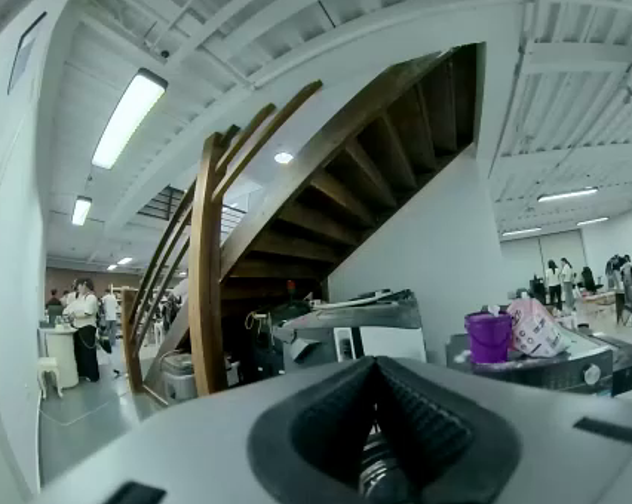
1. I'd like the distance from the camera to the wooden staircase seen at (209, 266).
That's 142.7 cm.
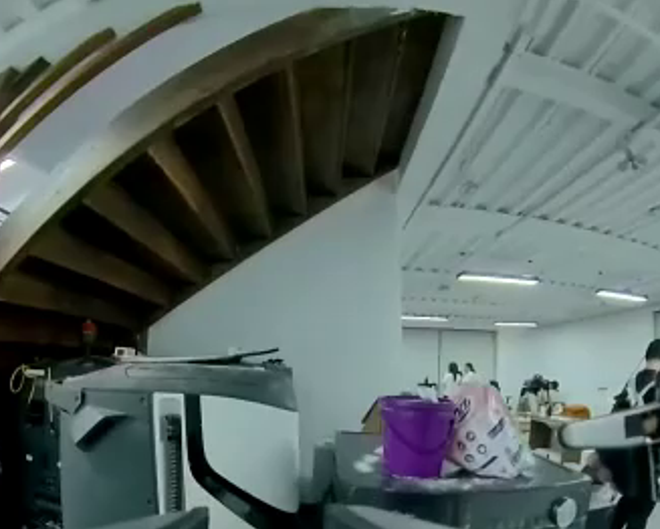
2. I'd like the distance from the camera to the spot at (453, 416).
That's 61.6 cm.
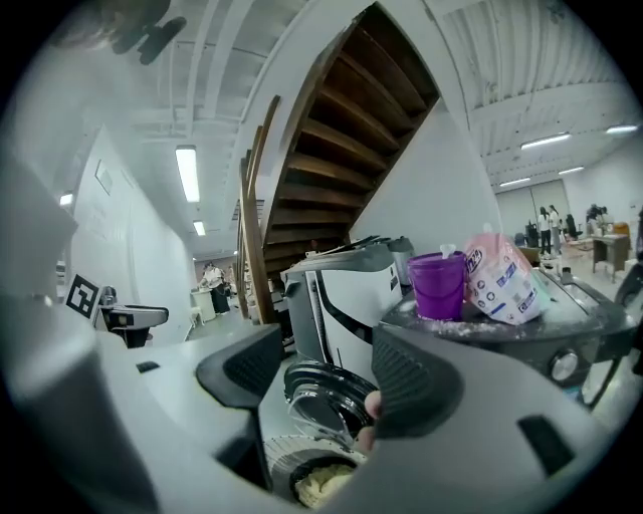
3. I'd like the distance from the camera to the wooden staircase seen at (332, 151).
That's 110.2 cm.
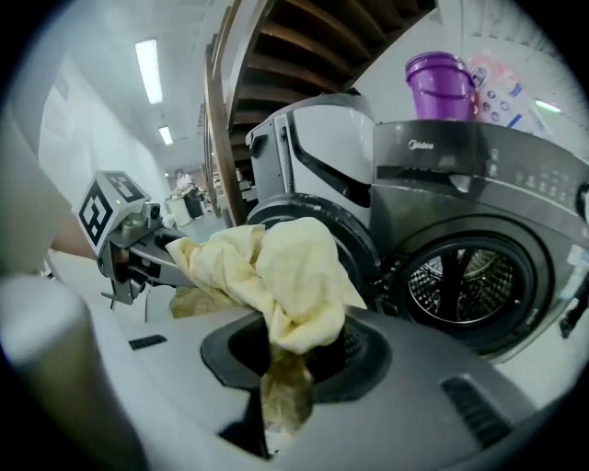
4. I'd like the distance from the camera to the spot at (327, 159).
That's 48.7 cm.
